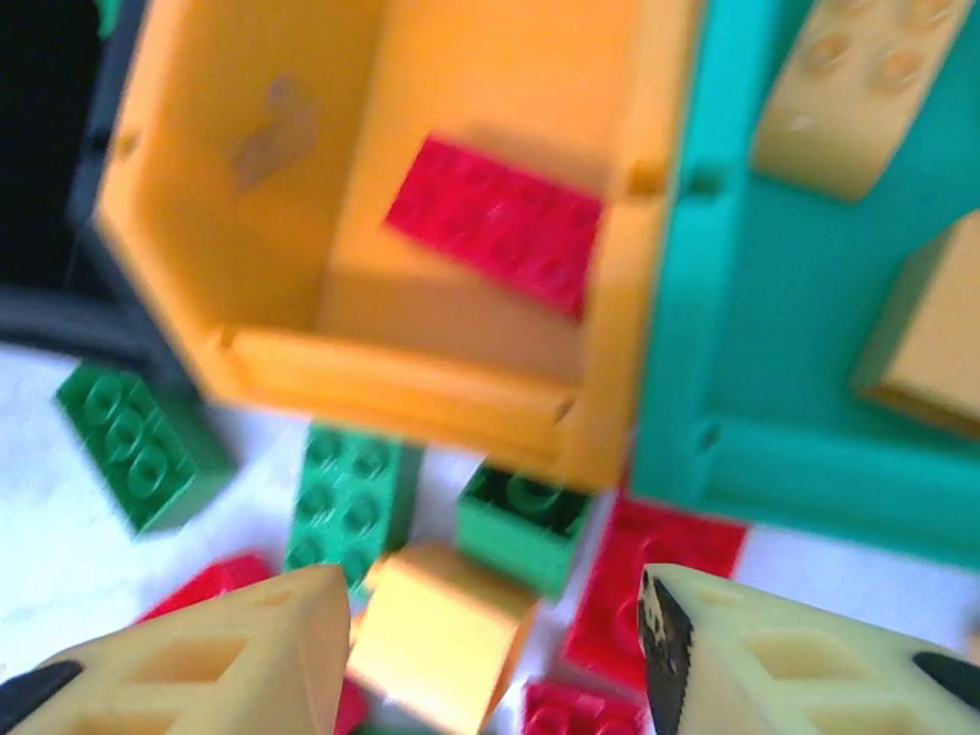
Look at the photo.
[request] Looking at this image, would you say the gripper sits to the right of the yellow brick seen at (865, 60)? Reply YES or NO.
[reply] NO
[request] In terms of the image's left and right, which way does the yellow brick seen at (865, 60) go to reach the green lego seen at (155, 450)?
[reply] left
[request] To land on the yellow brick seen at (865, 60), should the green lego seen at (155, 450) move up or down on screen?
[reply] up
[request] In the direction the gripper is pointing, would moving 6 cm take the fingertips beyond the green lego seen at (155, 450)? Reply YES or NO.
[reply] NO
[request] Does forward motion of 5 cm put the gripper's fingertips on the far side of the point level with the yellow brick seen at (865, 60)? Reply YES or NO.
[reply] NO
